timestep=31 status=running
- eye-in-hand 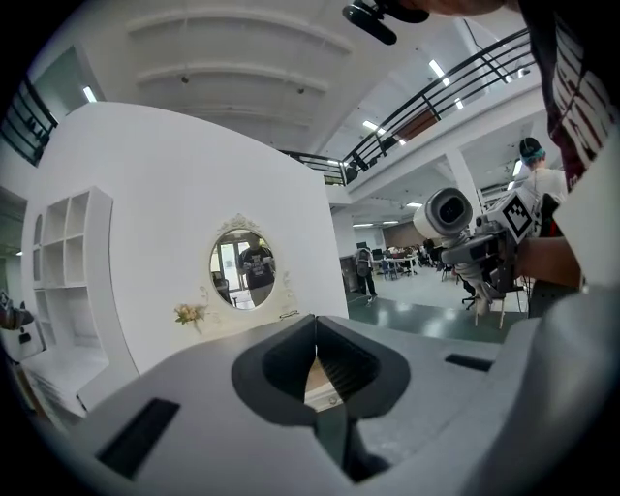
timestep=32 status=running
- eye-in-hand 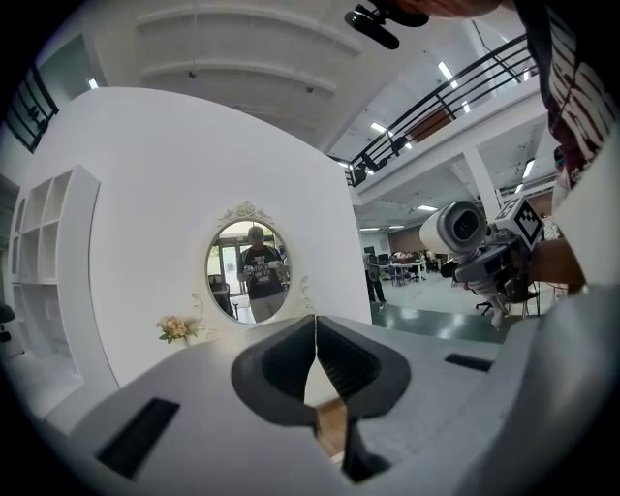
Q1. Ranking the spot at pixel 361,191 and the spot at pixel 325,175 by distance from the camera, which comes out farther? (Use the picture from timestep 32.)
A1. the spot at pixel 361,191

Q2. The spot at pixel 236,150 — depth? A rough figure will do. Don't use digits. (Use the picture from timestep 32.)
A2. seventy-eight centimetres

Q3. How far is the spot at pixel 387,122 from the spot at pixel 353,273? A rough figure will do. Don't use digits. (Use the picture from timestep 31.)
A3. three hundred ninety-four centimetres

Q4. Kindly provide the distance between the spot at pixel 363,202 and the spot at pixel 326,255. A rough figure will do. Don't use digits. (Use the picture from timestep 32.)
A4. three hundred ten centimetres

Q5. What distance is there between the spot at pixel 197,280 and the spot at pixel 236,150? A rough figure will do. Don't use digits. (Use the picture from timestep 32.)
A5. eighty centimetres

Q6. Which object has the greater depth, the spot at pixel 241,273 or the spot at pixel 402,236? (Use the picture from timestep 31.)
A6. the spot at pixel 402,236

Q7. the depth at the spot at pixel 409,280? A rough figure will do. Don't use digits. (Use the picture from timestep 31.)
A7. four hundred fifty-four centimetres

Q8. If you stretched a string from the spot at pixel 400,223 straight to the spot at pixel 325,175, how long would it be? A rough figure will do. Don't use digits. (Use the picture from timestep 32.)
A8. six hundred five centimetres

